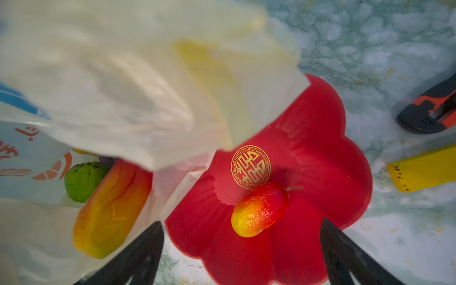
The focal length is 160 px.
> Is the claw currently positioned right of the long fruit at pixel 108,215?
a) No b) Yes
b) Yes
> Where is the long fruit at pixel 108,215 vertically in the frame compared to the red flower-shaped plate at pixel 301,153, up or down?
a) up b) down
b) down
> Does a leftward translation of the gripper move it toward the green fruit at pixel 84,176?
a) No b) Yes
b) Yes
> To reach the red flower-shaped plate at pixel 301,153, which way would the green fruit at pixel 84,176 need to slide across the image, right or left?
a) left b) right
b) right
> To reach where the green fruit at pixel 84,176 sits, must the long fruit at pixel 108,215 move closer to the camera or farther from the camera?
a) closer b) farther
b) farther
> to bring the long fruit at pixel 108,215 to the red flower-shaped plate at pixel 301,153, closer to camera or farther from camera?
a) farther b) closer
a) farther
